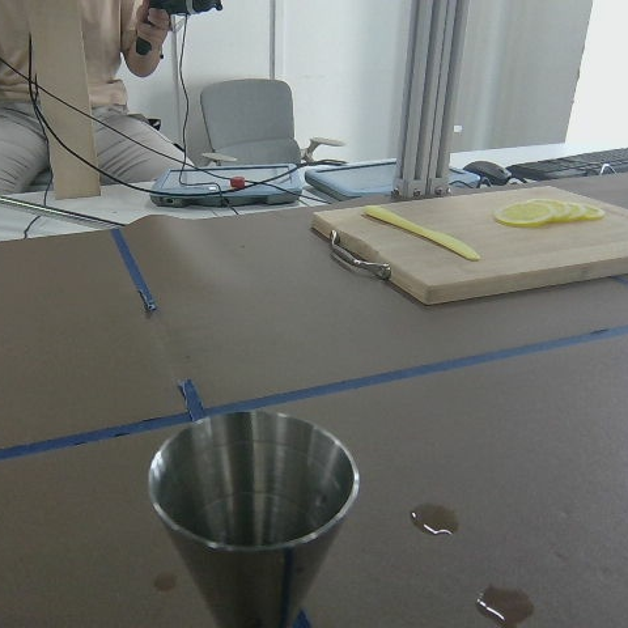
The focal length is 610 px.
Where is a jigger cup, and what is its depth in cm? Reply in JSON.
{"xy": [253, 489], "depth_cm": 16.2}
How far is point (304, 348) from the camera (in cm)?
43.4
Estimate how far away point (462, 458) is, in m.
0.319
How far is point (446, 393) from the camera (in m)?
0.376
